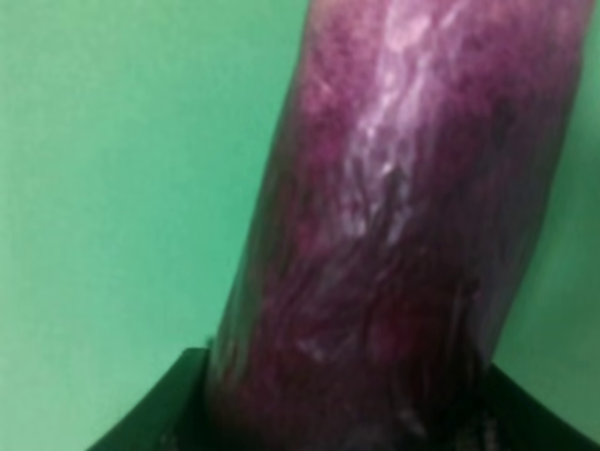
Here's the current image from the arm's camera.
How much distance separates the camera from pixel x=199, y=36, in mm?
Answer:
107mm
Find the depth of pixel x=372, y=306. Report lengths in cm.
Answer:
8.2cm
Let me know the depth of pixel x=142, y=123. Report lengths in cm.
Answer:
11.4cm
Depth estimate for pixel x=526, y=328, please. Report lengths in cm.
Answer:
13.5cm
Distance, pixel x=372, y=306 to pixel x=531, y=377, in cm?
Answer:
8.0cm
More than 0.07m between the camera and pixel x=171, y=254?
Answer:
yes
